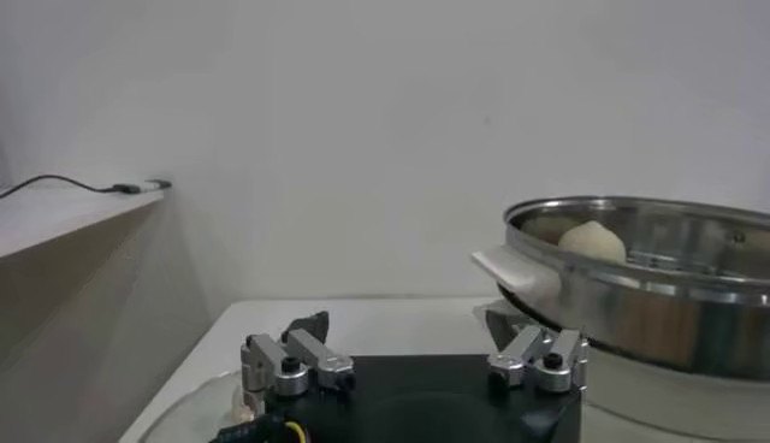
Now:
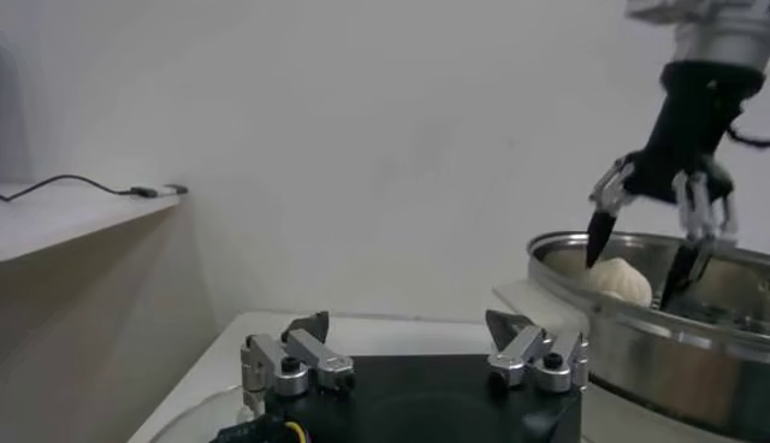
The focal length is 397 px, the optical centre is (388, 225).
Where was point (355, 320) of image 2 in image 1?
[346, 302]
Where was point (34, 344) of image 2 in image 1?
[26, 348]
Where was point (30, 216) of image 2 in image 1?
[10, 217]
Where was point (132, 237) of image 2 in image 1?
[117, 235]
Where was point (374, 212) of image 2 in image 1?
[357, 194]
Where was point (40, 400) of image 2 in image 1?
[38, 402]
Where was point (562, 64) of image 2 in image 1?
[533, 36]
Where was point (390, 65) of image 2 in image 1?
[363, 46]
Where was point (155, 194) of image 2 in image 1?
[138, 190]
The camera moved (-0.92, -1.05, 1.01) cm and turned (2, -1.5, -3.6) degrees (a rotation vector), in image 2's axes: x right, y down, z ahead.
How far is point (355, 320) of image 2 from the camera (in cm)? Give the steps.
Same point in image 1: (346, 302)
Lens distortion: small
With the camera's turn undone = (346, 302) rotated by (-2, 1.5, 3.6) degrees = (351, 314)
Disparity in y = 314 − 320 = -6 px, too small to triangulate
Depth by eye ≈ 70.1 cm
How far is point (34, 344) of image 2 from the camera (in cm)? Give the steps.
Same point in image 1: (26, 348)
Lens distortion: small
With the camera's turn undone = (26, 348) rotated by (-2, 1.5, 3.6) degrees = (34, 338)
Disparity in y = 338 − 344 = -6 px, too small to triangulate
Depth by eye ≈ 74.6 cm
